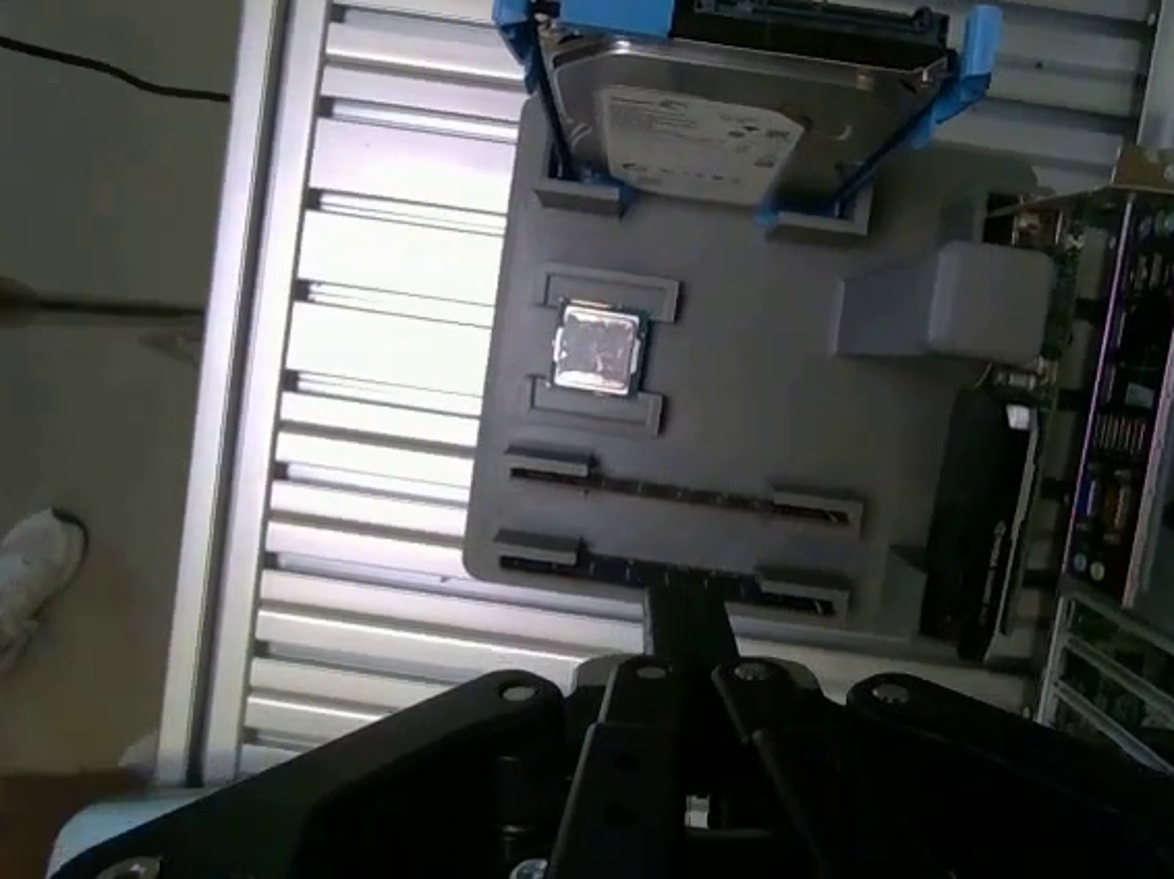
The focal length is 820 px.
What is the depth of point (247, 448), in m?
0.352
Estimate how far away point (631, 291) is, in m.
0.332
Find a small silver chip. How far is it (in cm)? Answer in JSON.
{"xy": [598, 341], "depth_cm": 33.1}
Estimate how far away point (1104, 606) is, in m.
0.309
